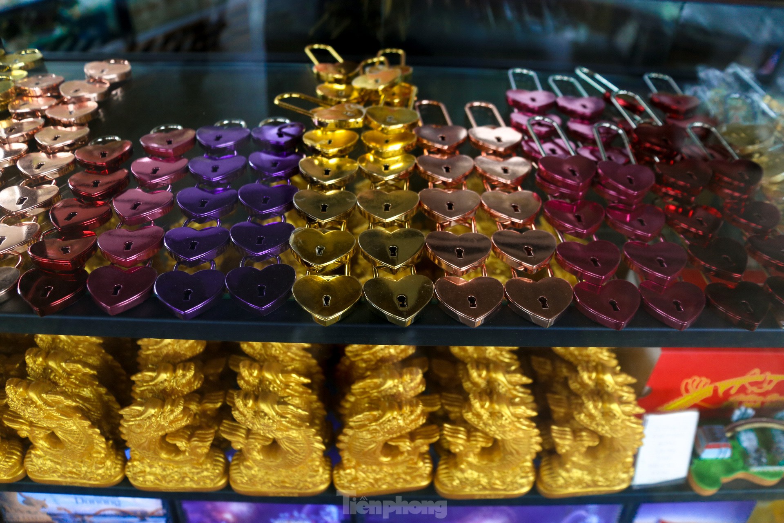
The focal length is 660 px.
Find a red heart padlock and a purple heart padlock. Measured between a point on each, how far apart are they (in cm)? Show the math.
Red heart padlock: pixel (63, 251), depth ≈ 37.4 cm
Purple heart padlock: pixel (190, 291), depth ≈ 36.2 cm
Offset across the image ≈ 7.8 cm
Depth offset = 37.4 − 36.2 = 1.2 cm
Total distance = √(offset across the image² + depth offset²) = √(7.8² + 1.2²) = 7.9 cm
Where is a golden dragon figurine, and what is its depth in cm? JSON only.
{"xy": [385, 422], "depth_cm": 42.5}
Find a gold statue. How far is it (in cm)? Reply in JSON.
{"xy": [277, 422], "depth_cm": 42.5}
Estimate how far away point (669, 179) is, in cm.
45.0
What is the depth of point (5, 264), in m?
0.379
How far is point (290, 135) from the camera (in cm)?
46.7
